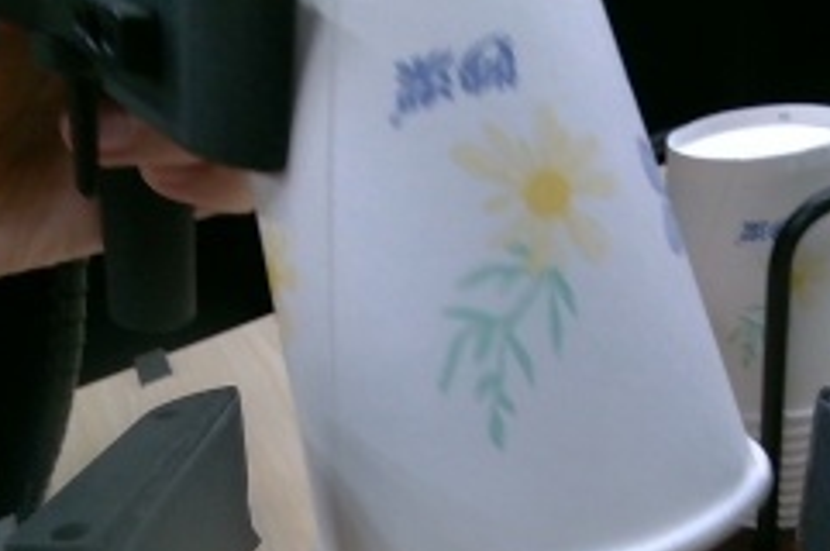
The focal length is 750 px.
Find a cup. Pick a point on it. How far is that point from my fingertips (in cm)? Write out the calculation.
Where the fingertips would meet: pixel (519, 425), depth ≈ 11.2 cm
Cup: pixel (535, 459), depth ≈ 7.6 cm
Forward = object depth − fingertip depth = 7.6 − 11.2 = -3.6 cm
Right of the fingertips ≈ -0.1 cm
Down from the fingertips ≈ 0.1 cm
Distance = √(forward² + right² + down²) = √((-3.6)² + (-0.1)² + 0.1²) = 3.6 cm
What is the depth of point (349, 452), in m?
0.081
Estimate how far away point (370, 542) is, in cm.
8.2
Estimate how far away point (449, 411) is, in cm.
7.6
